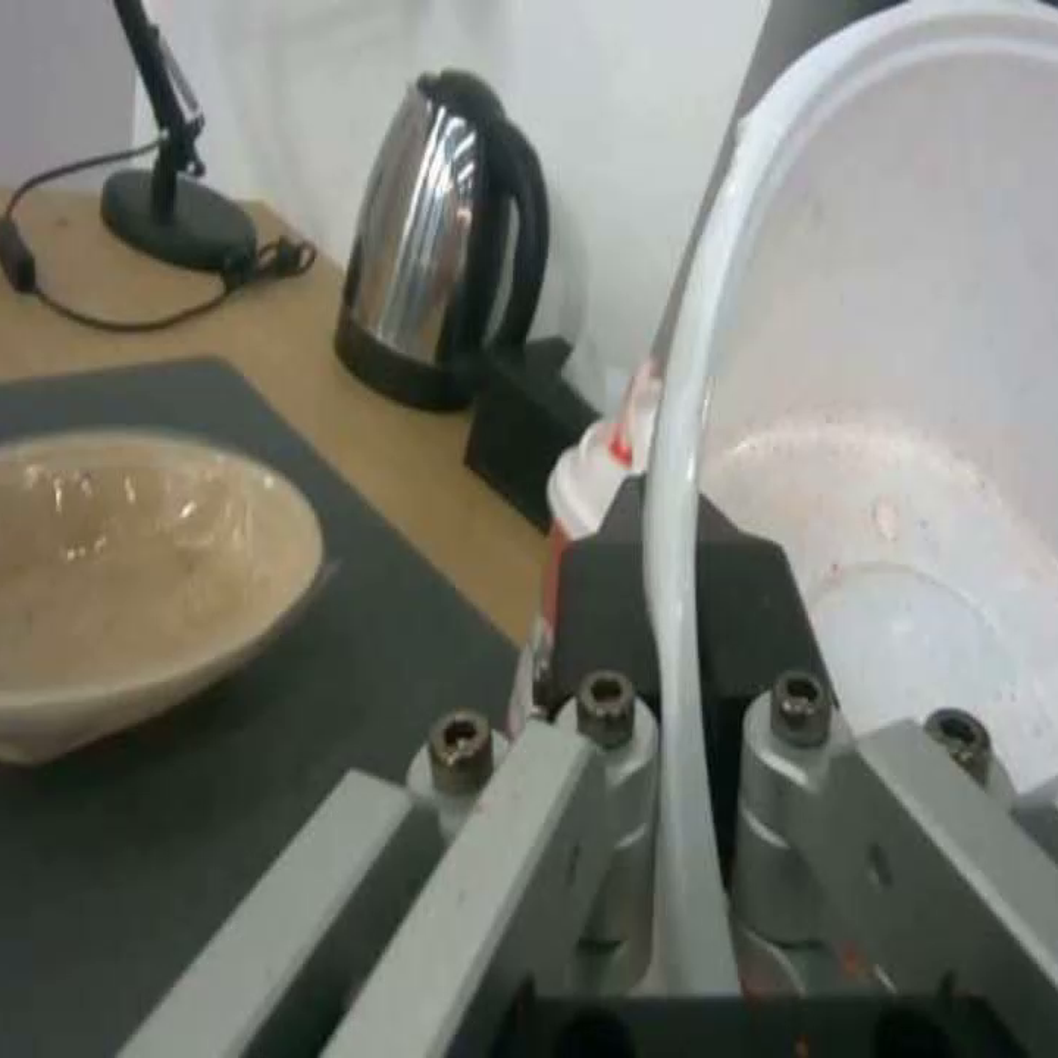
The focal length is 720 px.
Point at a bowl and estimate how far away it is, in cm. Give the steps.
Pixel: (84, 578)
Opposite edges: (107, 431), (107, 733)
Apparent size = 733 - 431 = 302 px
Real size: about 15.3 cm
Depth = focal length * real size / apparent size = 720 * 15.3 / 302 = 36.5 cm
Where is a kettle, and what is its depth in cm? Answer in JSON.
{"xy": [451, 166], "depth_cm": 66.0}
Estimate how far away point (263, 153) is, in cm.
95.9
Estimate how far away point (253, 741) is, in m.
0.396
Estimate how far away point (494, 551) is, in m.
0.628
